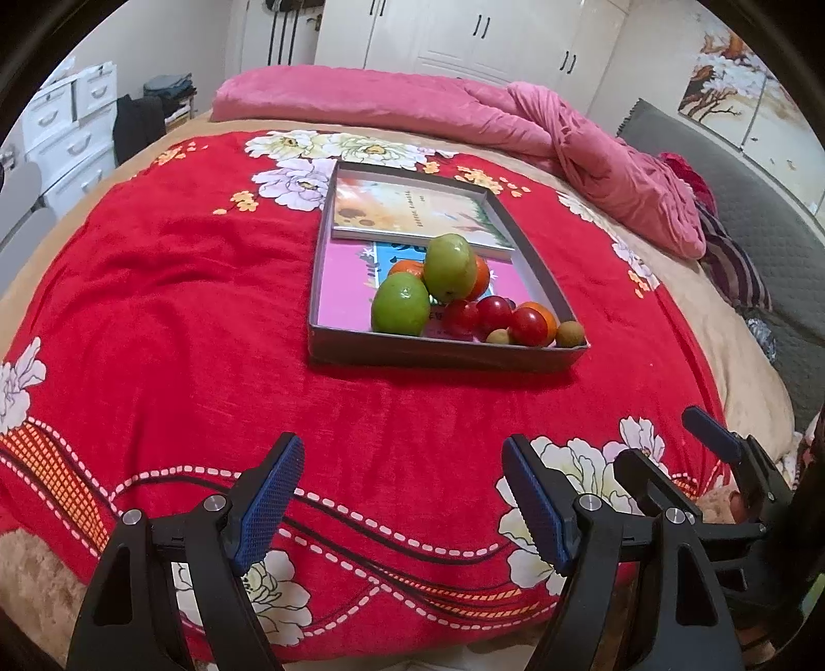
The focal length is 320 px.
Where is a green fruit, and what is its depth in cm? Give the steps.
Position in the image: (402, 297)
Edges: (372, 300), (430, 306)
Span in the image = √((430 - 372)² + (306 - 300)²) = 58 px
Actual span ≈ 3.8 cm
Depth = focal length · actual span / span in the image = 320 · 3.8 / 58 = 21.0 cm
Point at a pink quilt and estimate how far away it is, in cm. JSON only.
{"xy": [522, 120], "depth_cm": 66.8}
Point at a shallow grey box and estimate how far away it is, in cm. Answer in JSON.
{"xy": [330, 346], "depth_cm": 20.0}
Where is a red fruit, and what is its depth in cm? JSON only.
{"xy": [528, 329], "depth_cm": 21.9}
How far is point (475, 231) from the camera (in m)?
0.35
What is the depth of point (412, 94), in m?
0.62
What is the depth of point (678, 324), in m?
0.36
